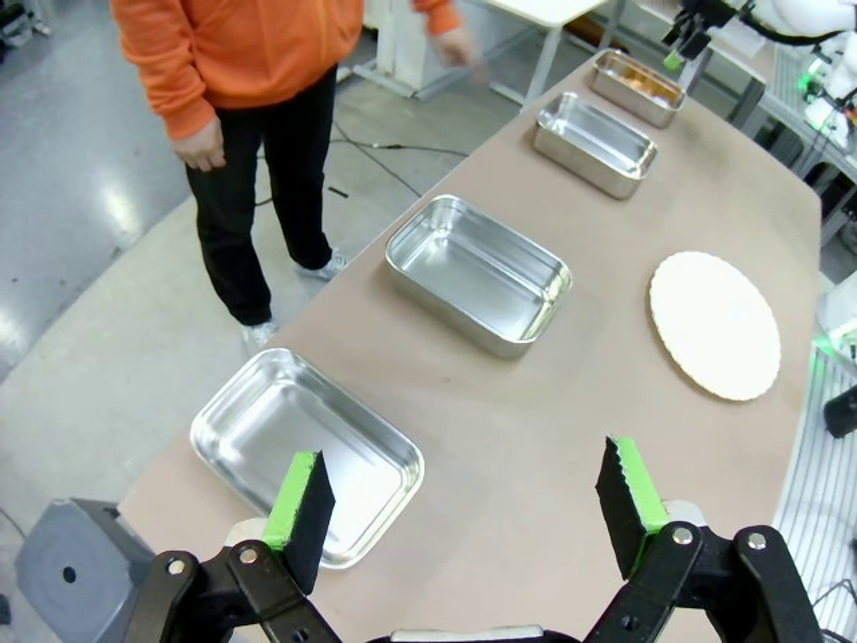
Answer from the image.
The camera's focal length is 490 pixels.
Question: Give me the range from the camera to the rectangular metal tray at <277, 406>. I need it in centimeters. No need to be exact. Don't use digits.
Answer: forty-five centimetres

